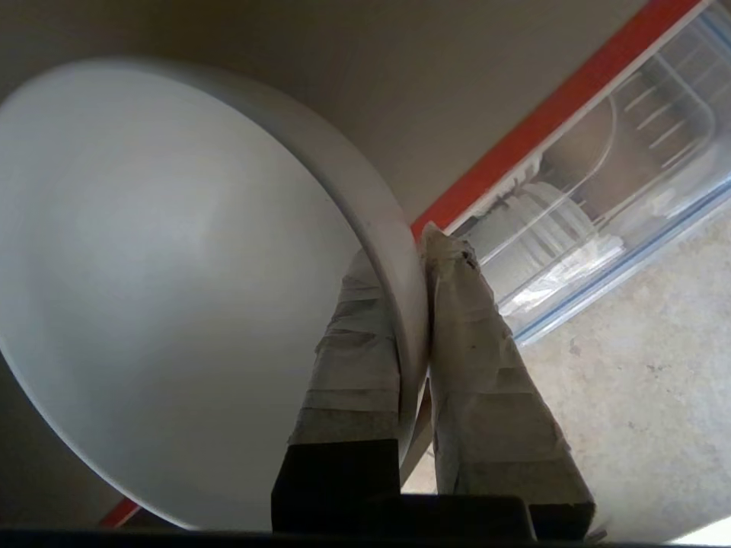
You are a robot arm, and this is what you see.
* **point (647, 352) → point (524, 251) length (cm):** 35.8
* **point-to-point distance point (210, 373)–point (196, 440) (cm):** 2.1
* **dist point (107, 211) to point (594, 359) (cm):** 63.4
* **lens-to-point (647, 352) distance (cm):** 60.8
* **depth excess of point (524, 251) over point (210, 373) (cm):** 20.5
